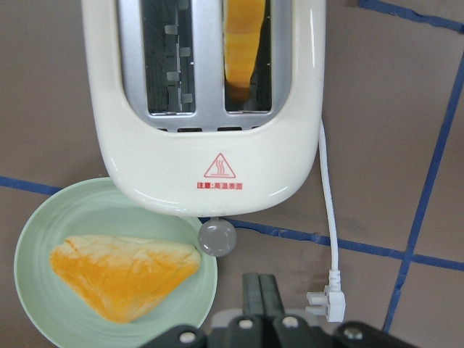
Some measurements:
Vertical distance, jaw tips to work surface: 7.5 inches
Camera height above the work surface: 13.3 inches
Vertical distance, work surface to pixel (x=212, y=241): 5.4 inches
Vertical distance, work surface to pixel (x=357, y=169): 0.0 inches
